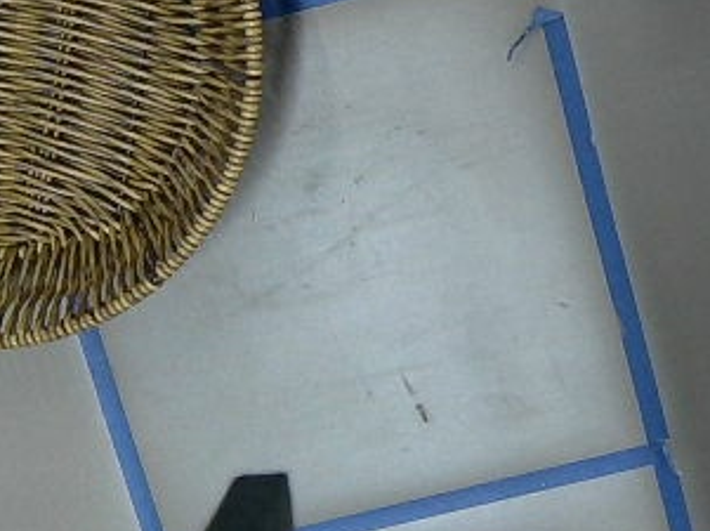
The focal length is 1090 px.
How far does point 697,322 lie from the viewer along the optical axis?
1.551 ft

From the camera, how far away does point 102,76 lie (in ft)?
1.591

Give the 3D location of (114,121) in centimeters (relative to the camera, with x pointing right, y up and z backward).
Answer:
(-10.3, 6.3, -48.9)

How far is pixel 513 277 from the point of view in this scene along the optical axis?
0.482 meters

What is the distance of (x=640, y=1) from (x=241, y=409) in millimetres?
255

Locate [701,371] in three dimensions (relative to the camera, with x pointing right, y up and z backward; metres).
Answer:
(0.154, -0.048, -0.478)

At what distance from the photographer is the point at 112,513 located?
1.777 ft

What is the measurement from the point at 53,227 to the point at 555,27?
0.778 feet

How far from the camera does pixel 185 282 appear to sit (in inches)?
19.97

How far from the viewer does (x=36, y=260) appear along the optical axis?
506 millimetres

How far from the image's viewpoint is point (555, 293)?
480mm

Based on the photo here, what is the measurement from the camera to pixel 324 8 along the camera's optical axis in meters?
0.466

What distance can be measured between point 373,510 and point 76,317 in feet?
0.521

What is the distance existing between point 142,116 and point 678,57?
23.2 centimetres

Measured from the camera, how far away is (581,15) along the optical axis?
1.470 feet

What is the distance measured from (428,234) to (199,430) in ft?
0.459

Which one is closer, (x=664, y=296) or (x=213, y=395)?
(x=664, y=296)

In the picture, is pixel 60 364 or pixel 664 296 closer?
pixel 664 296

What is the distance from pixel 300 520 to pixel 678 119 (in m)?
0.252

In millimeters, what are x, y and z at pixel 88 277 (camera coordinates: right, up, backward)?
(-113, -4, -494)
